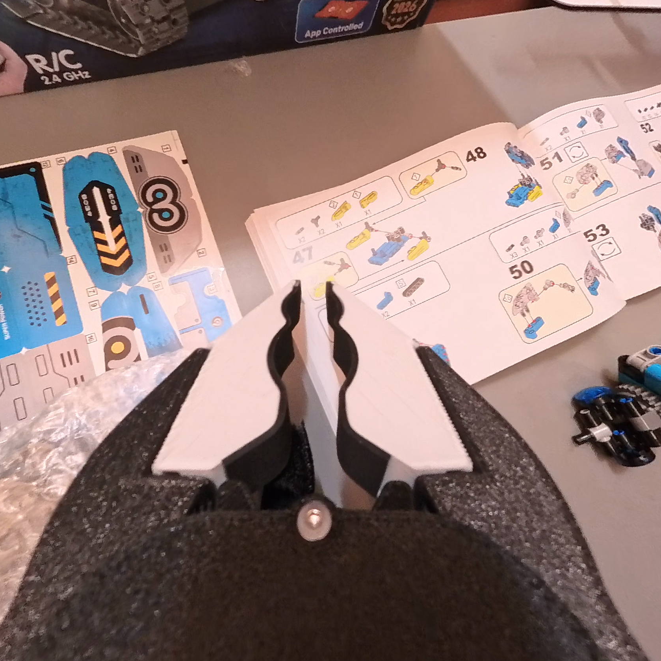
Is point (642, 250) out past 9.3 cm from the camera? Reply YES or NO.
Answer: YES.
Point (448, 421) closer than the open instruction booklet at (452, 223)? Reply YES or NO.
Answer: YES.
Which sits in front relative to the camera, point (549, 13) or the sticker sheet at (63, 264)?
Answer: sticker sheet at (63, 264)
